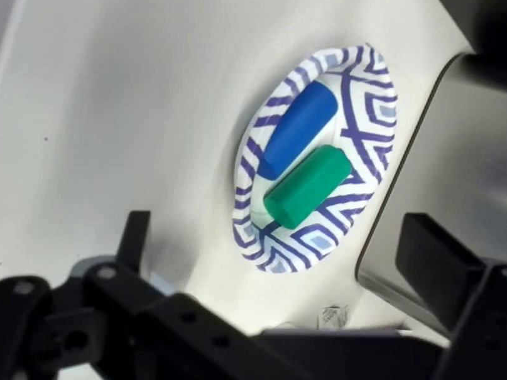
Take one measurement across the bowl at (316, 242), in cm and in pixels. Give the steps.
Real span ≈ 17.0 cm
Opposite edges: (241, 254), (384, 61)
Apparent span = √((384 - 241)² + (254 - 61)²) = 240 px
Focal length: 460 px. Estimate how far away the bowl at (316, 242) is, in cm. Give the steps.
Depth = focal length × real span / apparent span = 460 × 17.0 / 240 = 32.6 cm
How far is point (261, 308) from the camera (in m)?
0.377
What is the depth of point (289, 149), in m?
0.295
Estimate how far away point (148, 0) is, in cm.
20.8
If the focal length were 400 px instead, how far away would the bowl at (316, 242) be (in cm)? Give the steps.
Depth = focal length × real span / apparent span = 400 × 17.0 / 240 = 28.3 cm
